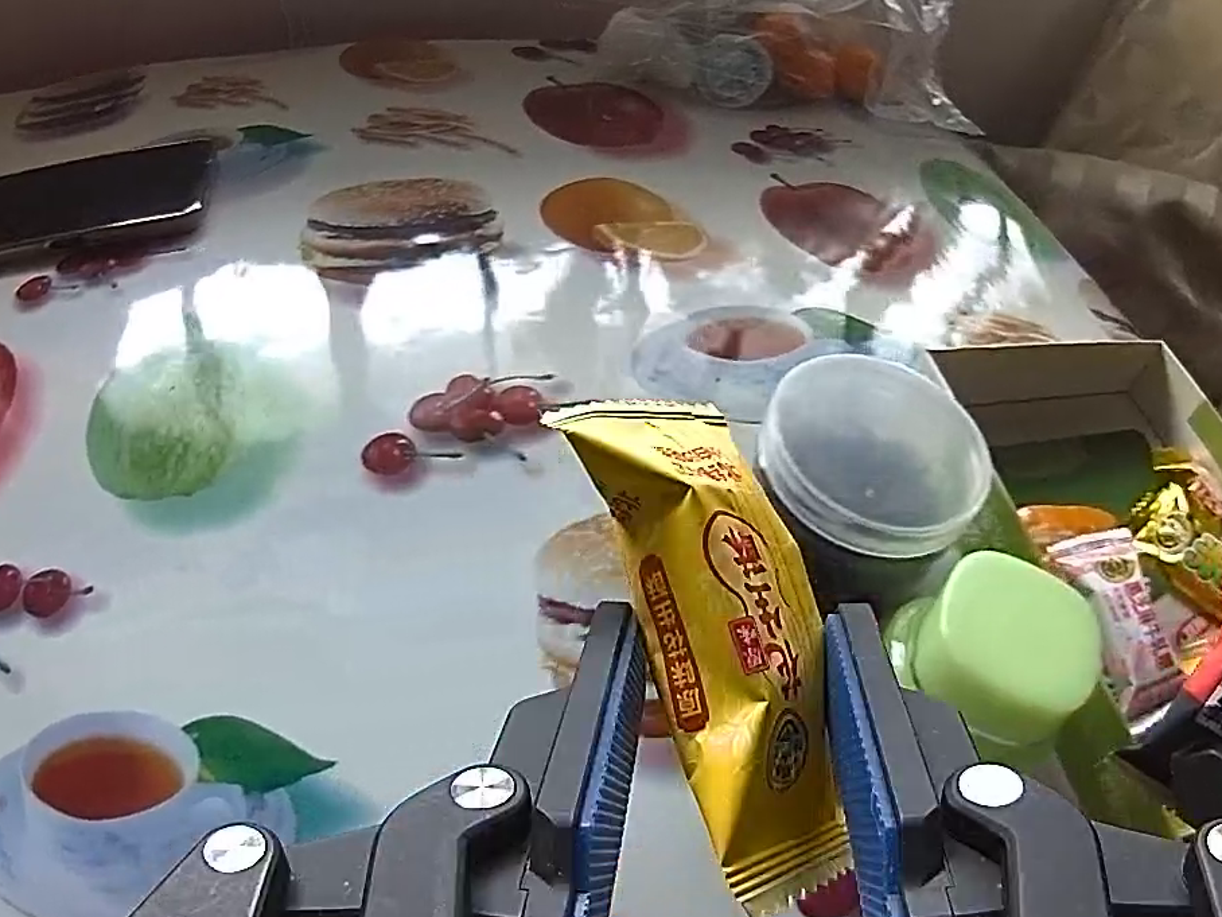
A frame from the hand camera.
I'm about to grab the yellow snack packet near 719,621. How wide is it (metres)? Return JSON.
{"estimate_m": 0.026}
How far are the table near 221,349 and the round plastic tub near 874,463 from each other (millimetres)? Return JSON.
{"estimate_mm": 243}
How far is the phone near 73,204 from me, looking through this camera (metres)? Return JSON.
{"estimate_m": 0.296}
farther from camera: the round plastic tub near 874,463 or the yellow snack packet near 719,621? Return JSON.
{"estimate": "round plastic tub"}
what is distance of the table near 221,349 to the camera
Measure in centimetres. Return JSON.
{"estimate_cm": 27.6}
